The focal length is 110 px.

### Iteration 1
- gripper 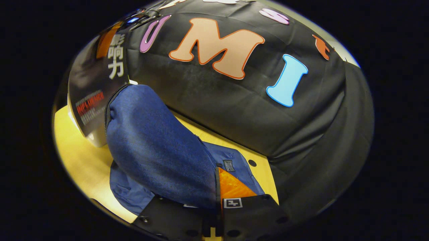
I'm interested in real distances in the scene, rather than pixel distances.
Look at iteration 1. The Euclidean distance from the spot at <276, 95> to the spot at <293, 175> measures 68 cm.
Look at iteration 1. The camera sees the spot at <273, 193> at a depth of 32 cm.

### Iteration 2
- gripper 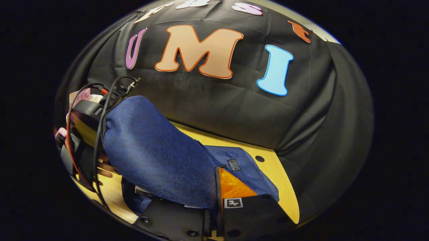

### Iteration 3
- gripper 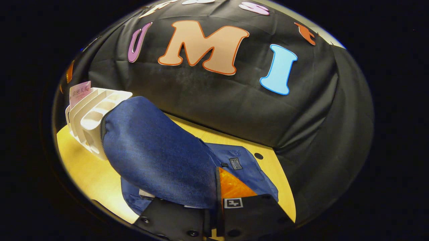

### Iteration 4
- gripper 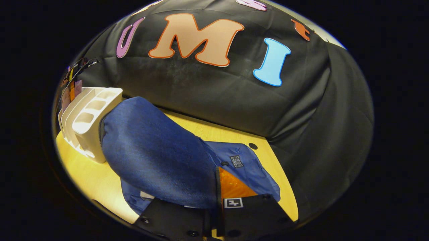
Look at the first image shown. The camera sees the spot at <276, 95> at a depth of 42 cm.
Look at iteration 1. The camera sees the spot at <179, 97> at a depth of 51 cm.
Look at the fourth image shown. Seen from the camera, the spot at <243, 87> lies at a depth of 45 cm.
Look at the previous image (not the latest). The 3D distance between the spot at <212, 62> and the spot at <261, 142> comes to 54 cm.
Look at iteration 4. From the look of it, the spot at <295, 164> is 62 cm from the camera.
